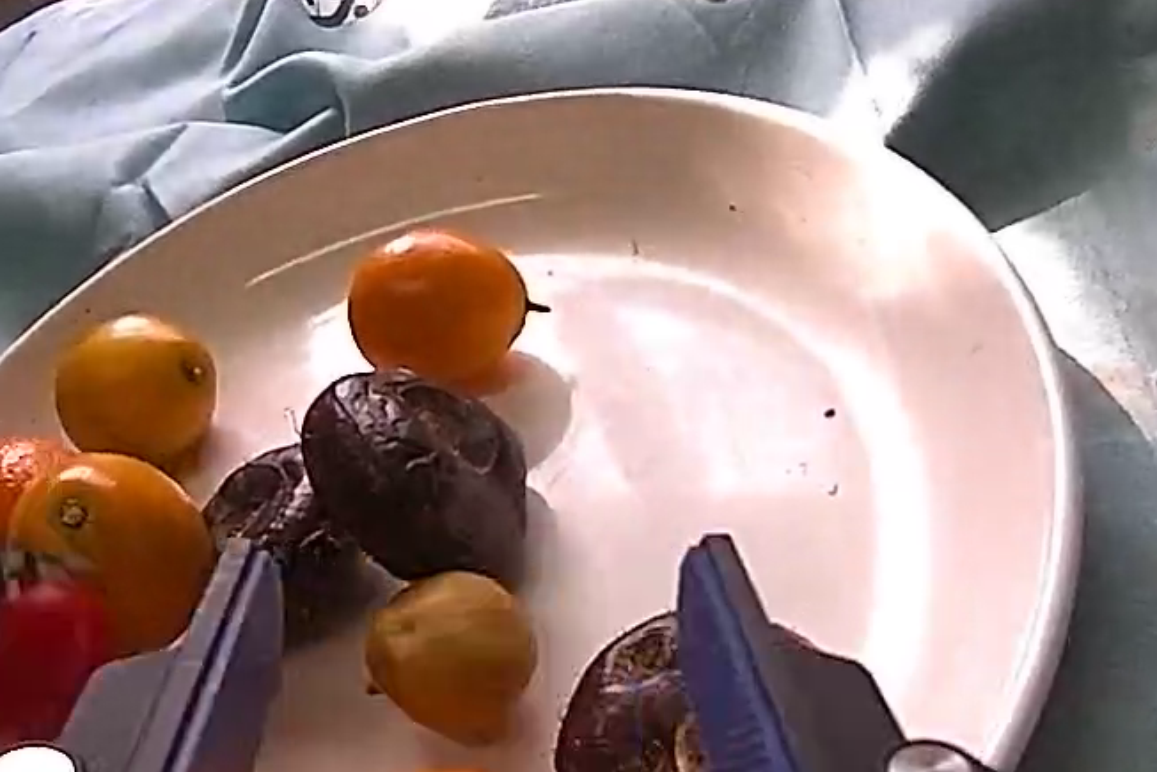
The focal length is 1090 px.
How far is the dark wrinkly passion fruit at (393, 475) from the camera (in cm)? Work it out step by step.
Real span ≈ 3.9 cm
Opposite edges: (307, 473), (524, 480)
Span in the image = √((524 − 307)² + (480 − 473)²) = 217 px
Depth = focal length × real span / span in the image = 1090 × 3.9 / 217 = 19.6 cm
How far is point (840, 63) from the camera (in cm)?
26.3
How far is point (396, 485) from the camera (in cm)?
18.4
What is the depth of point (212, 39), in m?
0.497
